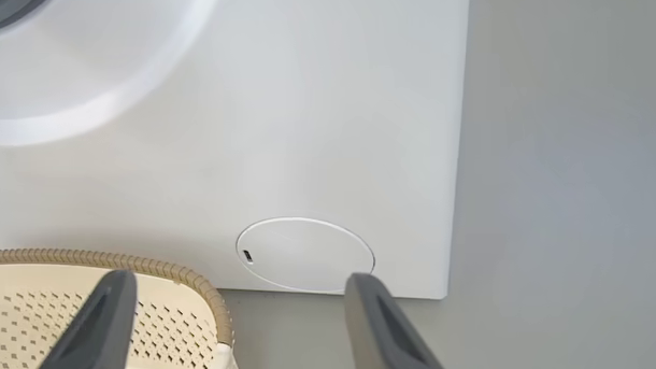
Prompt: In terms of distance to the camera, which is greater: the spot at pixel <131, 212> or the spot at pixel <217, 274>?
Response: the spot at pixel <217, 274>

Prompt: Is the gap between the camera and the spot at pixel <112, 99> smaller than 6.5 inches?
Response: no

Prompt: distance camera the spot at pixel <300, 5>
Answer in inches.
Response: 9.6 inches

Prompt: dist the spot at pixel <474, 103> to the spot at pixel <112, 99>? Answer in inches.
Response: 15.7 inches

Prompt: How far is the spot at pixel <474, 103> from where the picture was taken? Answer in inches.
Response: 23.2 inches

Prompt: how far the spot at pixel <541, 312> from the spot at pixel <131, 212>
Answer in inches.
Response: 12.8 inches

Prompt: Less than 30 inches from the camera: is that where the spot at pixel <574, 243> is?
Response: yes

